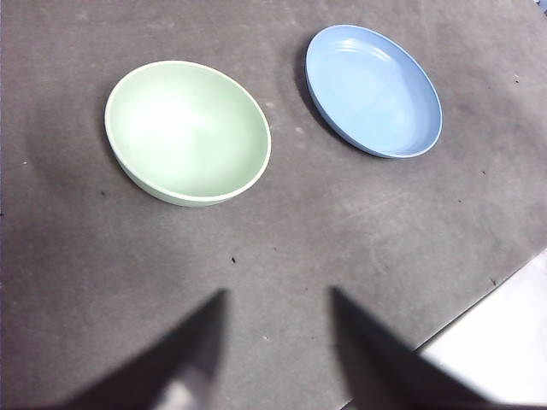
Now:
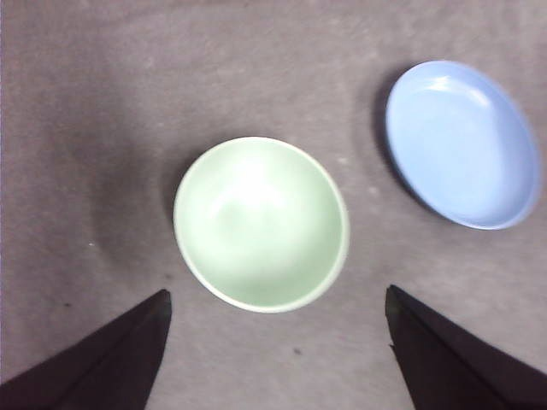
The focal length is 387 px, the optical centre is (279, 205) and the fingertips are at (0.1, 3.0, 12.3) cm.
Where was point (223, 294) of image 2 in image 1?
[155, 185]
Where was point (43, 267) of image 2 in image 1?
out of view
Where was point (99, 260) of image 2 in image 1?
[33, 176]
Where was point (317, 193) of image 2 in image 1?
[244, 117]
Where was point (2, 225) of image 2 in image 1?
out of view
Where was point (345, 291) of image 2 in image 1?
[278, 211]
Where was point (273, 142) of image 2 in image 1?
[202, 67]
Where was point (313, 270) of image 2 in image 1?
[242, 177]
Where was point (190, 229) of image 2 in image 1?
[119, 126]
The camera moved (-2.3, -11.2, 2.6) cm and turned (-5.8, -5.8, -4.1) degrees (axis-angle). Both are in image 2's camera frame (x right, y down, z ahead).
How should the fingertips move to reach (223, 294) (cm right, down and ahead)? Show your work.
Same point in image 1: (155, 185)
Lens distortion: small
Without the rotation = (155, 185) rotated by (5.8, 5.8, 4.1) degrees = (199, 139)
Disparity in y = 139 − 294 = -155 px
Pixels from centre = 139 − 205 = -66 px
Depth = (focal length × move down − pixels from centre × move ahead) ÷ disparity = (387 × (-11.2) − (-66) × 2.6) ÷ (-155) = (-4334.4 − (-171.6)) ÷ (-155) = -4162.8 ÷ (-155) = 26.9 cm
Right of the camera = (x − centre x) × depth ÷ focal length = (223 − 279) × 26.9 ÷ 387 = -3.9 cm
Down from the camera = (y − centre y) × depth ÷ focal length = (294 − 205) × 26.9 ÷ 387 = 6.2 cm
From the fingertips = (right, down, depth) − fingertips = (-3.9, 6.2, 26.9) − (0.1, 3.0, 12.3) = (-4.0, 3.2, 14.6) cm
Between the fingers? no
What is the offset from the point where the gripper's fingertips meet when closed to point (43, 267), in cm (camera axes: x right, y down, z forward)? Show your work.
Same point in image 1: out of view, so can't triangulate
Depth ≈ 29.1 cm
Right of the camera ≈ -17.6 cm
Down from the camera ≈ 4.6 cm
From the fingertips = (right, down, depth) − fingertips = (-17.6, 4.6, 29.1) − (0.1, 3.0, 12.3) = (-17.7, 1.6, 16.8) cm
Between the fingers? no
